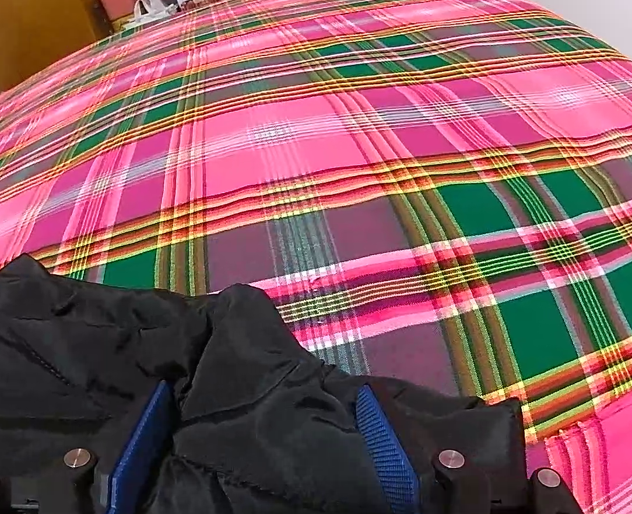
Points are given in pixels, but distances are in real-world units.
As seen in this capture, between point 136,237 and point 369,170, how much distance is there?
144 millimetres

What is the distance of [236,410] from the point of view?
0.365 feet

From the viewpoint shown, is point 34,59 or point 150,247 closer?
point 150,247

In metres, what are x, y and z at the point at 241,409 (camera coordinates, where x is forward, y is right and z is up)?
(0.111, -0.024, -0.051)

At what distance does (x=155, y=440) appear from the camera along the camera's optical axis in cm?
8.6

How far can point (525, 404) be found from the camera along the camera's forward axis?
0.394ft

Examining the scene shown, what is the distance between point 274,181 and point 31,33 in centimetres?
226.1

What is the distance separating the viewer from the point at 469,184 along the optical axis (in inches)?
7.72

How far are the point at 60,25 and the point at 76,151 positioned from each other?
197.9cm

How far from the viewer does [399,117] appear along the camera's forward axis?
249 mm

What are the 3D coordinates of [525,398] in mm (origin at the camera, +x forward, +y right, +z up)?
(121, 89, -54)

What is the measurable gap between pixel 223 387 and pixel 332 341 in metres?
0.049

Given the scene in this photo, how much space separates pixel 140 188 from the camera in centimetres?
22.5

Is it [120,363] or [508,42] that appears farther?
[508,42]

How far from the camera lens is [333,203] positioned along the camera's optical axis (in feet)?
0.640

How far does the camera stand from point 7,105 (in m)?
0.567

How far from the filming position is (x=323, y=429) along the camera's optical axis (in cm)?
10.2

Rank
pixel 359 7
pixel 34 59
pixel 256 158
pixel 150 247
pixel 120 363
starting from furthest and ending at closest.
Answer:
pixel 34 59 → pixel 359 7 → pixel 256 158 → pixel 150 247 → pixel 120 363

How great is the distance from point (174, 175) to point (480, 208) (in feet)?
0.635

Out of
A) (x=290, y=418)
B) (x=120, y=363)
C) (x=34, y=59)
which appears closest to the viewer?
(x=290, y=418)

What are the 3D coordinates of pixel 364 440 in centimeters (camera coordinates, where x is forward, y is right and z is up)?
(9.8, 1.6, -5.4)

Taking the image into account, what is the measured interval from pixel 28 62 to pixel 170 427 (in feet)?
7.894

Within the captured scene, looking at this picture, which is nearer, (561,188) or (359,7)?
(561,188)
